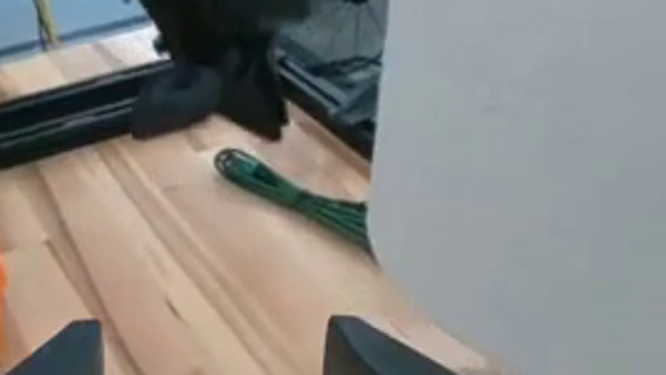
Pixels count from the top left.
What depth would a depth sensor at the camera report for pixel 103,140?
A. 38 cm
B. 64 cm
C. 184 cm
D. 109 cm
B
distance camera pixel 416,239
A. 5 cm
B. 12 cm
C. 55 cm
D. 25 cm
D
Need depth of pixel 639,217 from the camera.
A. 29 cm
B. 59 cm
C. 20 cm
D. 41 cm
C
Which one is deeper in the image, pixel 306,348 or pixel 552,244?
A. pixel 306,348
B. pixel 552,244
A
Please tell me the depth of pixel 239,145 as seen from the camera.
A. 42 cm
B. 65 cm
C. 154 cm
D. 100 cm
B
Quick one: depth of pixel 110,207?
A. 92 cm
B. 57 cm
B
